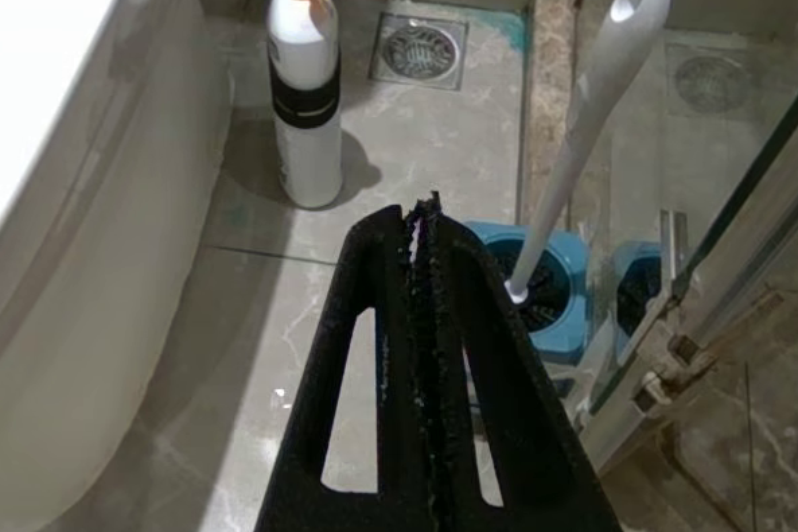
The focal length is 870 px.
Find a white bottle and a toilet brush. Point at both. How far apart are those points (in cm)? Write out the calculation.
White bottle: at (299, 14), depth ≈ 67.1 cm
Toilet brush: at (544, 256), depth ≈ 63.4 cm
Difference in the image plane ≈ 26.1 cm
Depth difference = 67.1 − 63.4 = 3.7 cm
Straight-line distance = √(difference in the image plane² + depth difference²) = √(26.1² + 3.7²) = 26.4 cm
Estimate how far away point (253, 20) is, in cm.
103.9
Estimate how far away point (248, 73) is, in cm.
99.4
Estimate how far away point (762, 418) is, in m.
0.728
